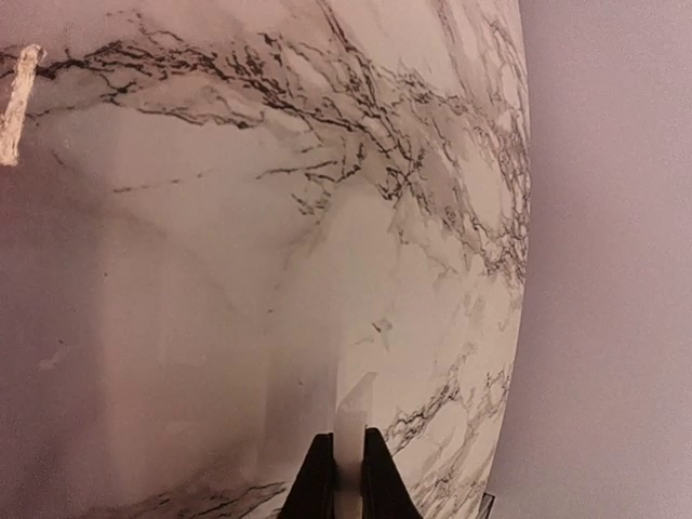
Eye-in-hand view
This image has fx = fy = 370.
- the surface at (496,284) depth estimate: 249 millimetres.
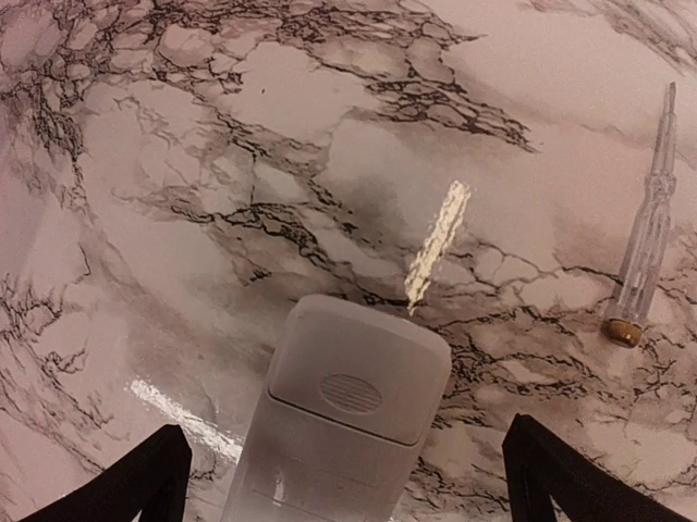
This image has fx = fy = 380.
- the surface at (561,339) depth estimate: 118 millimetres.
